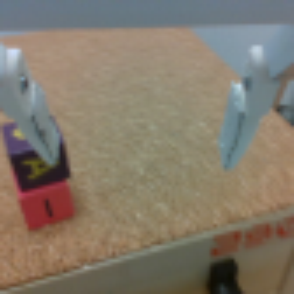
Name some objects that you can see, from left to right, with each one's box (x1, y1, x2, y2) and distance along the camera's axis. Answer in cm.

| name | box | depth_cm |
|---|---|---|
| purple block | [4, 122, 70, 192] | 24.3 |
| red block | [18, 182, 74, 231] | 26.5 |
| black plastic part | [206, 259, 242, 294] | 29.9 |

